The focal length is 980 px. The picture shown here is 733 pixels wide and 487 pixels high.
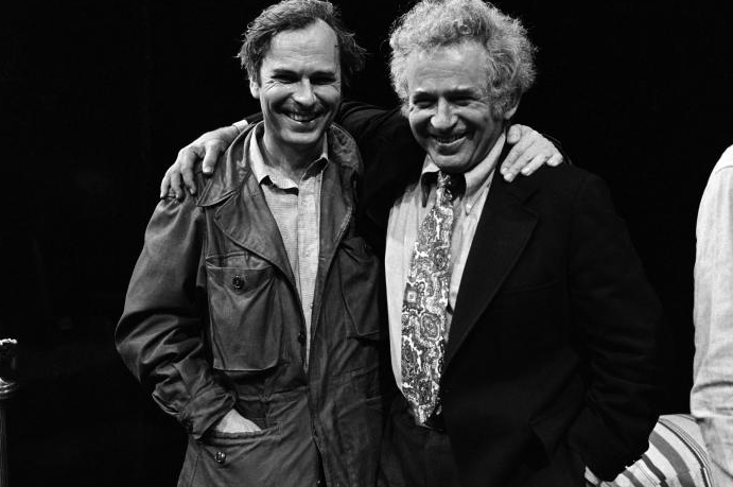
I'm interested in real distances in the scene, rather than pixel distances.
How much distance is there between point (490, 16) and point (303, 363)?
0.81 metres

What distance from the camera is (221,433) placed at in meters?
2.05

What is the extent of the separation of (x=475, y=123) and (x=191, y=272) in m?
0.69

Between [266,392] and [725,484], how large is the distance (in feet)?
3.18

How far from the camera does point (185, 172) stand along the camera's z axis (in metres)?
2.13

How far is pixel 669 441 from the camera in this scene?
3072mm

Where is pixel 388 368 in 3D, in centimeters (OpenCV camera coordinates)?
(5, 27, 214)

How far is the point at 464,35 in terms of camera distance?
1.92 m

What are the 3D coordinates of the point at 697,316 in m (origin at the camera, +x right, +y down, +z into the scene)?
(0.51, 0.11, 1.51)

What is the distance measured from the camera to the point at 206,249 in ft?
6.90

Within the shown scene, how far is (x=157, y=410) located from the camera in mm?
3433

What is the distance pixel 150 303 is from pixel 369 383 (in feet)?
1.65

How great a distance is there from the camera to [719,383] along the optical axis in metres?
1.45

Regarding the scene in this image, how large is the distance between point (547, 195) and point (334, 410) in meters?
0.63

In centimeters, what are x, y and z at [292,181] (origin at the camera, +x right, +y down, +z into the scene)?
(-16, -14, 215)

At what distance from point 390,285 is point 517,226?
0.31 meters

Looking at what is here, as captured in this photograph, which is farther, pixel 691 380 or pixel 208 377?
pixel 691 380

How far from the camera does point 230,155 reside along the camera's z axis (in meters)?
2.18

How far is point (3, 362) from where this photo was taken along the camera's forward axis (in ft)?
6.69

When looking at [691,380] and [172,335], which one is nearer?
[172,335]
